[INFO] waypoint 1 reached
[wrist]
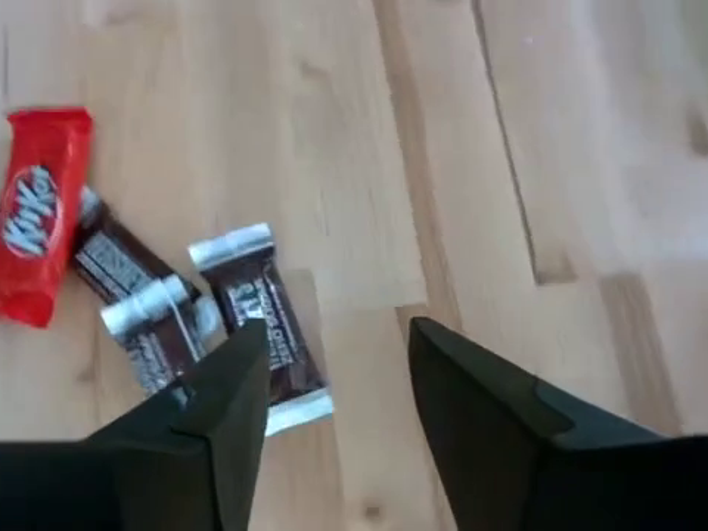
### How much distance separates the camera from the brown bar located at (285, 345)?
0.179 metres.

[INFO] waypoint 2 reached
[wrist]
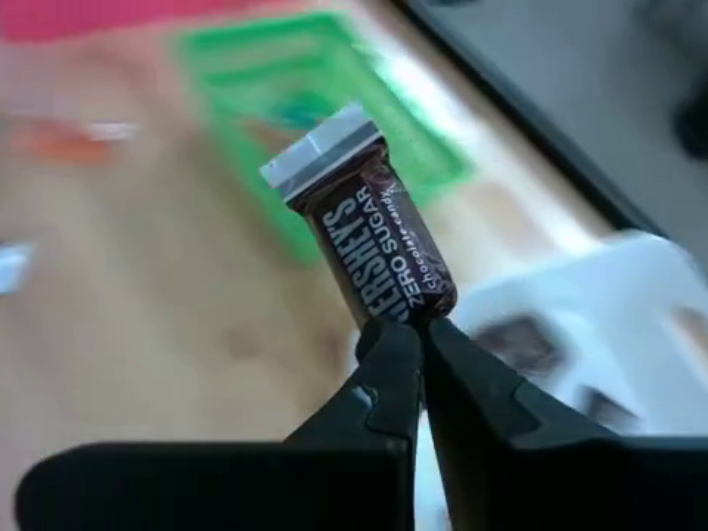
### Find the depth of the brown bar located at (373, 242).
0.117 metres.

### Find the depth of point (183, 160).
0.300 metres.

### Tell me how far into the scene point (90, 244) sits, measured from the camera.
0.260 metres.

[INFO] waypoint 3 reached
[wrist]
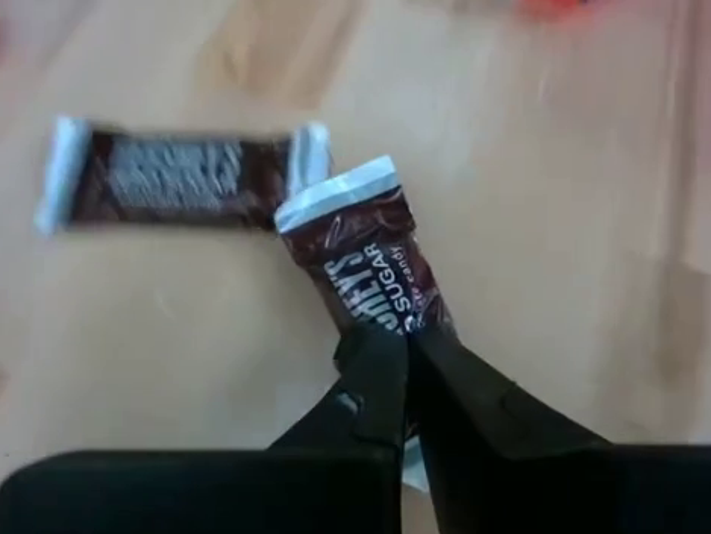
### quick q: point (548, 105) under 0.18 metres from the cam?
Yes.

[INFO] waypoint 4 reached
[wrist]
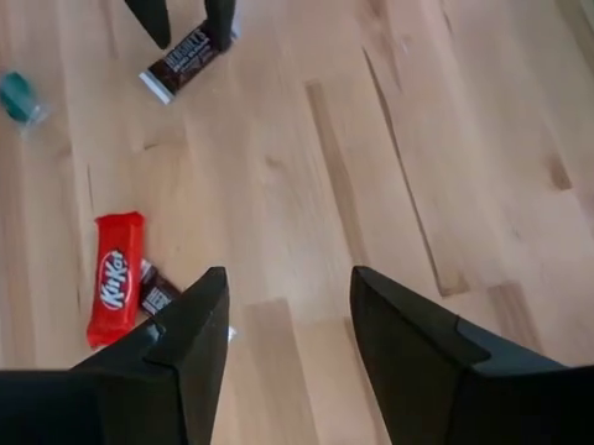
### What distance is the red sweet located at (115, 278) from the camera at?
0.248 metres.

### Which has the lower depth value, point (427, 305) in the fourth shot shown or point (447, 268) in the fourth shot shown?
Point (427, 305) in the fourth shot shown.

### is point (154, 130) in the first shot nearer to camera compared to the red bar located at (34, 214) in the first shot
No.

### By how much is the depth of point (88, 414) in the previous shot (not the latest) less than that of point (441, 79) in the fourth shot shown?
0.149 metres.

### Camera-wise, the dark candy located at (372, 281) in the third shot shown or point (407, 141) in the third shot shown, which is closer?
The dark candy located at (372, 281) in the third shot shown.

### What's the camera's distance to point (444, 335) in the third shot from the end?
0.094 metres.

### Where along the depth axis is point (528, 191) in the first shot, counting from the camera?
0.206 metres.

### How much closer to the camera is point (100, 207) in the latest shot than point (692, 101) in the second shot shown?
1.712 metres.

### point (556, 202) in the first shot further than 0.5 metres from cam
No.

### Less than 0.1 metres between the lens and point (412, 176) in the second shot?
No.

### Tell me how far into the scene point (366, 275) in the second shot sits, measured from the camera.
0.116 metres.

